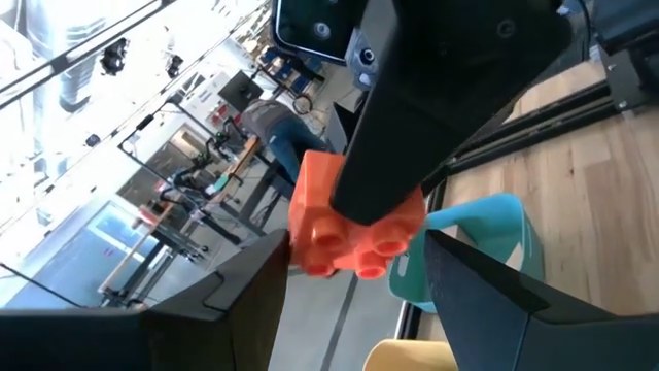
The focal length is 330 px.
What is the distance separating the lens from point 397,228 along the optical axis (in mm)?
92

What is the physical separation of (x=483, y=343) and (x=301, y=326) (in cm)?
252.0

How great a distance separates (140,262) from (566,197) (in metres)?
4.09

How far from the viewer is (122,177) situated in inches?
151.37

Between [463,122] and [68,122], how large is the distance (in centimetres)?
449.4

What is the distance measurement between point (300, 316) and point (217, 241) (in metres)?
1.89

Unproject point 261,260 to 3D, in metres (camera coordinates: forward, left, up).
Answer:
(0.080, 0.017, -0.017)

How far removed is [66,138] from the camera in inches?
140.50

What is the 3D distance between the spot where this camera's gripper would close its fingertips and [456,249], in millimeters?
31

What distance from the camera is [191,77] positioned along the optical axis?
426.5 cm

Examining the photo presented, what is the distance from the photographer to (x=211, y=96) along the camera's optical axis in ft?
14.26

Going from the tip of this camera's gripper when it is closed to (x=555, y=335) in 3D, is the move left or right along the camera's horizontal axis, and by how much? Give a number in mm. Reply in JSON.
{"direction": "right", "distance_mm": 27}

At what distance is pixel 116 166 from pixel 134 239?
2.894 ft

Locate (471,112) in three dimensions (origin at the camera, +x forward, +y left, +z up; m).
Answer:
(0.073, -0.030, 0.017)

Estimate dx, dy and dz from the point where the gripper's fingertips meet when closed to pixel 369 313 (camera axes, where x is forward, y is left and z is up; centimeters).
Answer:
(182.7, -20.6, -70.9)

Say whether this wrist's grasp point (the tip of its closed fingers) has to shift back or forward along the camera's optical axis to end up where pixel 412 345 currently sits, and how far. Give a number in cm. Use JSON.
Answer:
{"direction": "forward", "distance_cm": 31.0}

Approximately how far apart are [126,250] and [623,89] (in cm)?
423.1

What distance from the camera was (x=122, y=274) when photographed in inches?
139.51

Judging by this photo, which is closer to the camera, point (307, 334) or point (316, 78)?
point (307, 334)

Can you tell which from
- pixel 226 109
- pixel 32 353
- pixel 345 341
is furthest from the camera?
pixel 226 109

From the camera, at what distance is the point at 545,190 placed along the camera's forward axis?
20.45 inches

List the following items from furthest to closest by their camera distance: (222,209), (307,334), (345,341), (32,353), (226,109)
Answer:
(226,109) > (222,209) > (307,334) > (345,341) > (32,353)

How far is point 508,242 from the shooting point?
495 millimetres

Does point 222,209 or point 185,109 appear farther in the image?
point 185,109

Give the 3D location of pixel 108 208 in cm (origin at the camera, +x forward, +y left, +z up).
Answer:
(366.2, 247.5, -22.2)

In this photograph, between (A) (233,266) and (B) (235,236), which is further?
(B) (235,236)

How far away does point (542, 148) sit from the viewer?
58.2 centimetres
